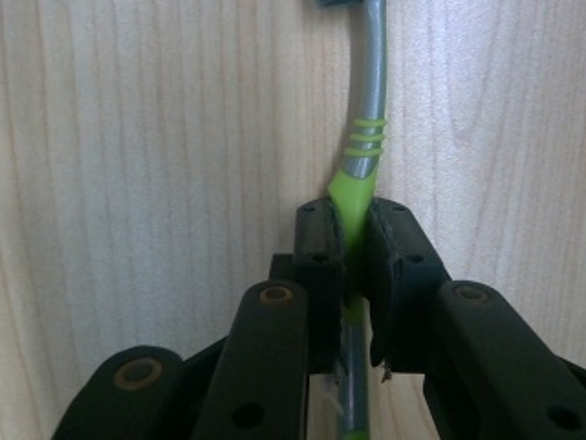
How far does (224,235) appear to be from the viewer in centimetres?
10.8

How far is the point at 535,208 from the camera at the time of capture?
10.3cm

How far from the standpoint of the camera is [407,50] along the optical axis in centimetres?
9.8

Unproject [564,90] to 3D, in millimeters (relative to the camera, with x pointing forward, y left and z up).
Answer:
(98, -70, 33)

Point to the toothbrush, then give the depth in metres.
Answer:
[365,138], 0.096 metres

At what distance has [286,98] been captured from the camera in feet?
0.33

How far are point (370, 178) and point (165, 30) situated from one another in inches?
2.48

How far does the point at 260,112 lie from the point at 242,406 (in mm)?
72

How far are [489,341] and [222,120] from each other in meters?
0.08

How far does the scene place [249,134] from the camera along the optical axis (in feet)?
0.34

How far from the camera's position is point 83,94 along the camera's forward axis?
0.10m

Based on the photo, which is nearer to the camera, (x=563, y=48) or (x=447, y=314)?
(x=447, y=314)

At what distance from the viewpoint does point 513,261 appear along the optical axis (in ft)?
0.35

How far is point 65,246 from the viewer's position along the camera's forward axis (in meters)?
0.11

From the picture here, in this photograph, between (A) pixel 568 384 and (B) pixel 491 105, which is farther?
(B) pixel 491 105

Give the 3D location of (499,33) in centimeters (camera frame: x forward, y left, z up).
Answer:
(9.7, -5.2, 4.7)

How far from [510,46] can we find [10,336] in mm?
157
